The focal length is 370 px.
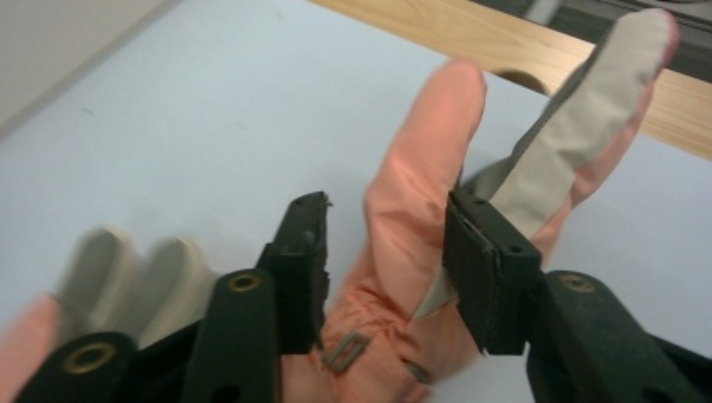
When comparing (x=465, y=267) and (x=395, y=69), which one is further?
(x=395, y=69)

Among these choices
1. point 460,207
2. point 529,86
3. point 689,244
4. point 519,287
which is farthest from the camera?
point 529,86

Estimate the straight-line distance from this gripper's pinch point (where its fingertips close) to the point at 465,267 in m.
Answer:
0.032

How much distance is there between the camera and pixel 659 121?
0.818 feet

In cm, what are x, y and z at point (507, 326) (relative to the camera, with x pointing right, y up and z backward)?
(3.2, -2.6, -7.5)

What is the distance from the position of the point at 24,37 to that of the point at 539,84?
0.349 metres

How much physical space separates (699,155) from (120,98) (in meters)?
0.399

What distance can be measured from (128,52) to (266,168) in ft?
0.523

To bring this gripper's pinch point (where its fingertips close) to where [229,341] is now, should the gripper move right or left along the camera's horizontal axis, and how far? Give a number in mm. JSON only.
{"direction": "left", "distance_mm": 28}

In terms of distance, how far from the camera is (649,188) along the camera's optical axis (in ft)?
0.728

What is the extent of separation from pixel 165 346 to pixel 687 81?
36.1 centimetres

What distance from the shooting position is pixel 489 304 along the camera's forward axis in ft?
0.248

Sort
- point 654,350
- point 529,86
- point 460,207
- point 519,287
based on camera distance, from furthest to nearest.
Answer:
point 529,86, point 460,207, point 519,287, point 654,350

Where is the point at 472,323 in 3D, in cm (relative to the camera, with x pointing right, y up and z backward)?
(2.7, -2.8, -8.5)

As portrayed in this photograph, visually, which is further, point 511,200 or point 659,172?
point 659,172

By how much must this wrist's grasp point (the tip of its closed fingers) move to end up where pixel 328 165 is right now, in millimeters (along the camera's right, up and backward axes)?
(-26, 29, -122)

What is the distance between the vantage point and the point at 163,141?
244 millimetres

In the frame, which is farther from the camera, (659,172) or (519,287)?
(659,172)

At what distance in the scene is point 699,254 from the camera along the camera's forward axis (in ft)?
0.670

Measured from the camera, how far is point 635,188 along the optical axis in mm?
222

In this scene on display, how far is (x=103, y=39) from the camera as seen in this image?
272 mm

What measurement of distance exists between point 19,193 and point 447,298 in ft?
0.882

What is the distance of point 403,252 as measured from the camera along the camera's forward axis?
0.115 metres

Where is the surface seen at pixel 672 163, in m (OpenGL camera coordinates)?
(0.201, 0.024, -0.230)

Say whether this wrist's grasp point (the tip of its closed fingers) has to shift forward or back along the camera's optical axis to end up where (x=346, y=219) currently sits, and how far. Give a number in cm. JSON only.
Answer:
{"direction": "forward", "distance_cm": 10.5}

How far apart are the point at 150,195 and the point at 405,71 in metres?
0.194

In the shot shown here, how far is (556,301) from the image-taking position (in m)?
0.062
